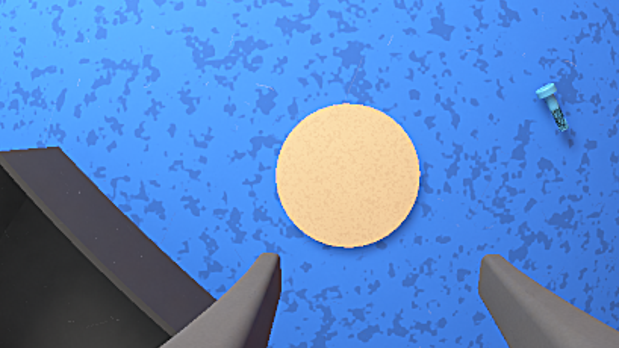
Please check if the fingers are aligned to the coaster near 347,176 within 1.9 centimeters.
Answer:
Yes.
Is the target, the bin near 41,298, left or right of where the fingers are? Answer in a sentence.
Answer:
The answer is left.
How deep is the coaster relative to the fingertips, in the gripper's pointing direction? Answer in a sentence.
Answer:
The coaster is 17.6 centimeters ahead.
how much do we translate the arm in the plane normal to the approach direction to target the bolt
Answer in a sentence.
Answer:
Shift it 13.6 centimeters to the right and 4.8 centimeters up.
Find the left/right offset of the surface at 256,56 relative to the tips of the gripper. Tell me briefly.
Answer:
6.8 centimeters to the left.
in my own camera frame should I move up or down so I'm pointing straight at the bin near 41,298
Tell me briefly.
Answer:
Down from the camera's view.
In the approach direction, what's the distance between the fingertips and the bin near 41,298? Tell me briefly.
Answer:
Approx. 15.6 centimeters.
